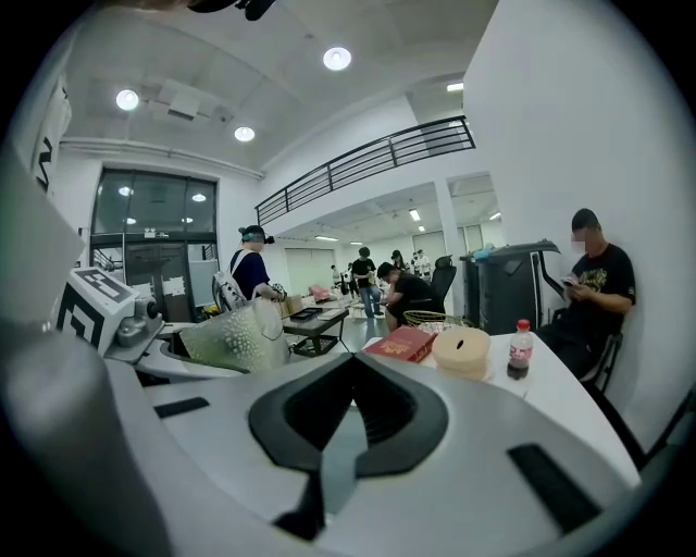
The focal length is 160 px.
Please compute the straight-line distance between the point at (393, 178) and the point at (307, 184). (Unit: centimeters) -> Roughly 233.7 cm
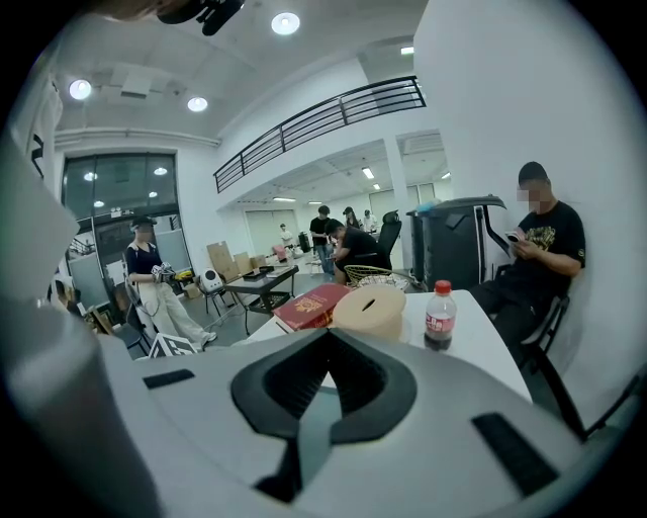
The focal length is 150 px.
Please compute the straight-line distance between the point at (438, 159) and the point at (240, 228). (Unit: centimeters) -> Roughly 716.9 cm
